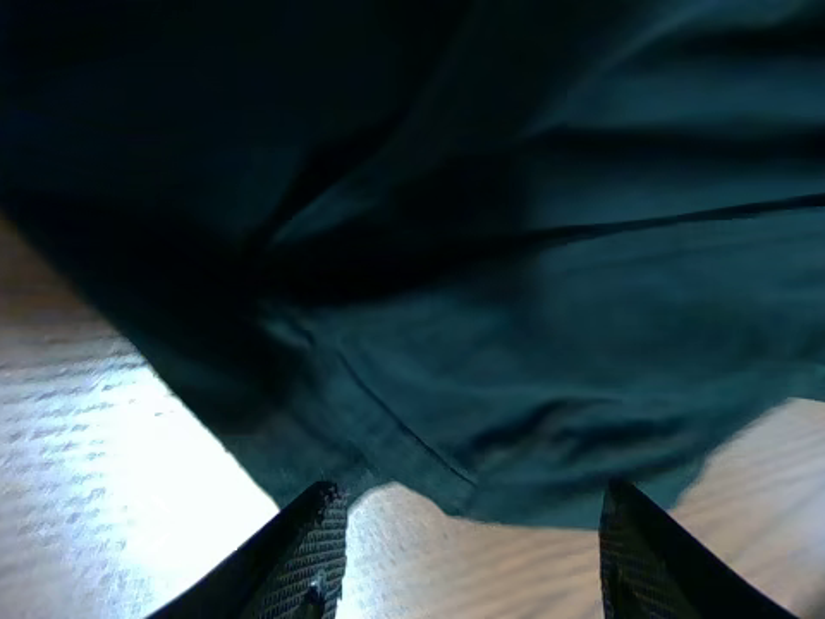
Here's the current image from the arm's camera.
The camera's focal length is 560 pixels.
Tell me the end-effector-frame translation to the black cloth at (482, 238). 5 millimeters to the right, 37 millimeters up and 32 millimeters forward.
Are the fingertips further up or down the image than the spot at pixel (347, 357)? Down.
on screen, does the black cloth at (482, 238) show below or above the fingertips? Above.
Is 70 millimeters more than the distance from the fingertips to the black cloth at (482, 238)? Yes.
